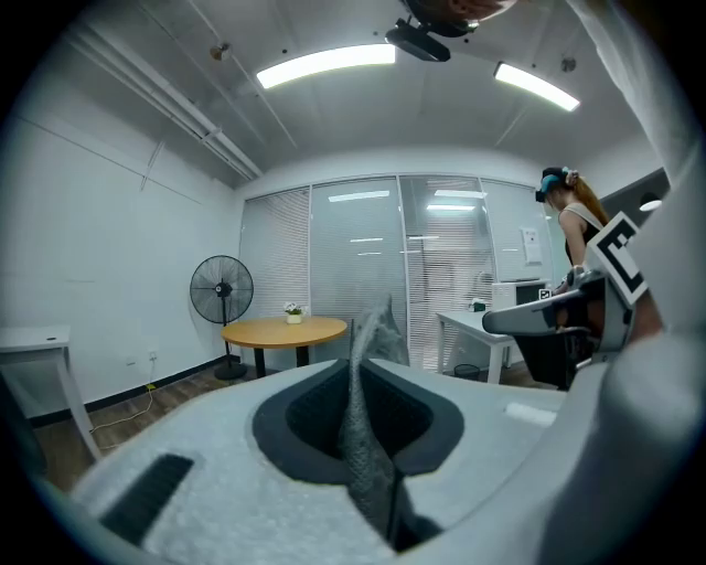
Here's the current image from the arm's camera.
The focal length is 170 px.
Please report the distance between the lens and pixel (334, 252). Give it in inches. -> About 73.5 in.
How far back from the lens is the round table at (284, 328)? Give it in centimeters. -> About 117.4 cm.
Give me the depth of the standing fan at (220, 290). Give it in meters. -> About 1.615 m.
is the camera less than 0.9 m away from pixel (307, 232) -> Nope.
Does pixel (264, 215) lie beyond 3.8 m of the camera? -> Nope.
